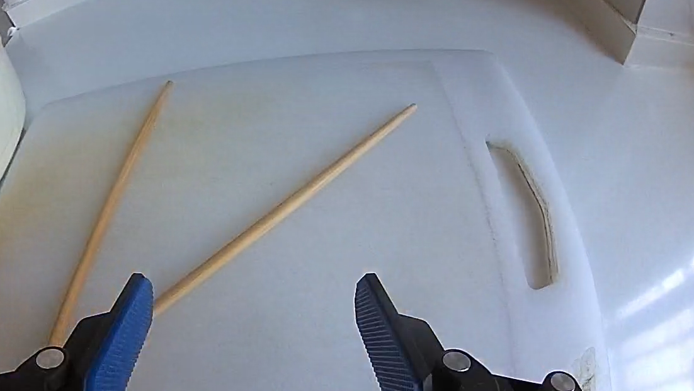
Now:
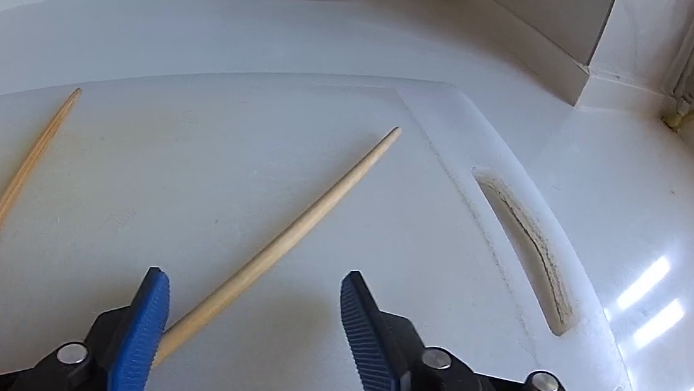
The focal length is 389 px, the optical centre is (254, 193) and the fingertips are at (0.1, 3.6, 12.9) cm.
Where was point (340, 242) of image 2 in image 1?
[344, 212]
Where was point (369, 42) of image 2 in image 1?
[418, 9]
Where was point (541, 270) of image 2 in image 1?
[542, 233]
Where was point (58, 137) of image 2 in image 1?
[157, 123]
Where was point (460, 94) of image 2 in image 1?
[494, 62]
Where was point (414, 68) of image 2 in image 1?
[457, 34]
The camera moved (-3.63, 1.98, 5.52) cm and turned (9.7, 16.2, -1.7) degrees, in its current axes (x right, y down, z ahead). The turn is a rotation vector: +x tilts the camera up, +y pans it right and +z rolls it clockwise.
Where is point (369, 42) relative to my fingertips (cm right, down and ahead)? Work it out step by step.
Match in image 1: (418, 9)
Lens distortion: too large to triangulate
Depth by eye ≈ 29.7 cm
Right of the camera ≈ 9.6 cm
Down from the camera ≈ -12.5 cm
From the fingertips = (right, down, depth) - fingertips = (9.6, -12.5, 29.7) - (0.1, 3.6, 12.9) = (9.5, -16.1, 16.8) cm
If I closed now, would that point be between the fingertips? no
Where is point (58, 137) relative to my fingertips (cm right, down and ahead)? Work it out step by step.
Match in image 1: (157, 123)
Lens distortion: large, but it has little effect on this depth
Without the rotation = (157, 123) rotated by (-9.7, -16.2, 1.7) degrees = (32, 181)
Disparity in y = 181 - 137 = 44 px
Pixels from centre = 181 - 193 = -12 px
Depth = (focal length · move down - pixels from centre · move ahead) / disparity = (389 · 1.98 - (-12) · 5.52) / 44 = (770.22 - (-66.24)) / 44 = 836.46 / 44 = 19.0 cm
Right of the camera ≈ -10.6 cm
Down from the camera ≈ -3.0 cm
From the fingertips = (right, down, depth) - fingertips = (-10.6, -3.0, 19.0) - (0.1, 3.6, 12.9) = (-10.7, -6.6, 6.1) cm
If I closed now, would that point be between the fingertips? no
